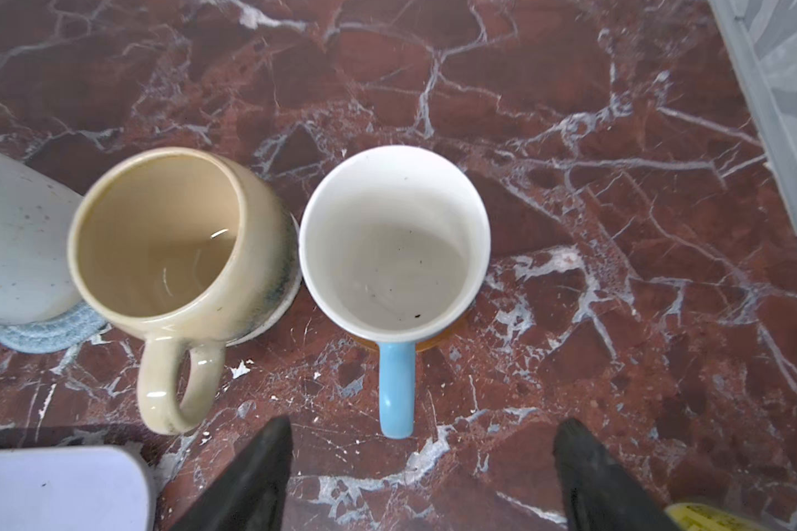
Estimate the sideways and vertical offset of the tin at 729,527 from the gripper's line of sight. Use inches. 6.2 to the right, then 5.0 down
Give the sideways, vertical and forward/back distances from the fingertips to the tray at 16,495. Use inches. 9.5 to the left, then 6.0 down, then 2.9 forward
Looking at this photo, what's the depth of the tin at 729,527, in inches? 7.4
